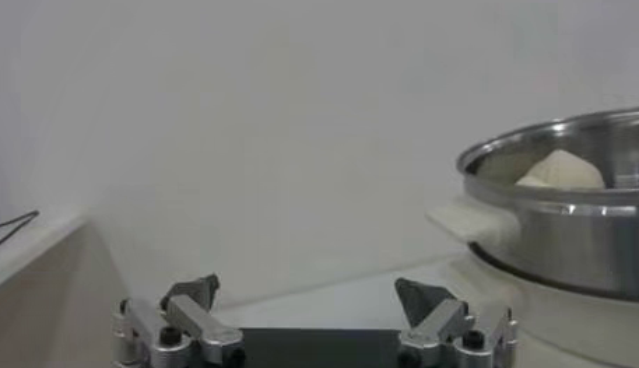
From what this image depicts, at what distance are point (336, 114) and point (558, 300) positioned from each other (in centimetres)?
42.3

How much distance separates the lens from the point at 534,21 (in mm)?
676

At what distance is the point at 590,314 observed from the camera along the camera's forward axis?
0.33 m

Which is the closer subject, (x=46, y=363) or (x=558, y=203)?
(x=558, y=203)

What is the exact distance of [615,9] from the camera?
676 millimetres

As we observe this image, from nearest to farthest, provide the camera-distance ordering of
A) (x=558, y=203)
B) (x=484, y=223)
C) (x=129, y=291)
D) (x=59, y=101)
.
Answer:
(x=558, y=203)
(x=484, y=223)
(x=59, y=101)
(x=129, y=291)

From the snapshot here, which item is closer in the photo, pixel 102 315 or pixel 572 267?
pixel 572 267

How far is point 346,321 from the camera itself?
631 mm

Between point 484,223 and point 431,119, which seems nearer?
point 484,223

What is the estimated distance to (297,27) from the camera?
2.162 feet

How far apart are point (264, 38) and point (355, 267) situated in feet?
1.24

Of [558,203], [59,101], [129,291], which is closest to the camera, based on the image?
[558,203]

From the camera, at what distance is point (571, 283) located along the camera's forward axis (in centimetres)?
32.7

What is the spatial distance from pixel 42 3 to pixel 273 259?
509 millimetres

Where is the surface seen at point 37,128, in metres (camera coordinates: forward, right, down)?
(0.664, -0.427, -0.084)

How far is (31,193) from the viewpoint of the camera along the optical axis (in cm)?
68.4

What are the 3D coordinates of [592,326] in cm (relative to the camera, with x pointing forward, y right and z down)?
(32.9, 18.7, 9.8)

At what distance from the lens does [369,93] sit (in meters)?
0.69

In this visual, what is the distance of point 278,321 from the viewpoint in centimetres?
66.4

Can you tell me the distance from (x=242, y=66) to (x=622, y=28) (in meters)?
0.55

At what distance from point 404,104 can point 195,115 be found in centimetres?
31.3

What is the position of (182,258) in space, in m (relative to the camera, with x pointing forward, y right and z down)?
(0.720, -0.218, 0.117)

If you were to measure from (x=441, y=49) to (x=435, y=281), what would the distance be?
338 mm
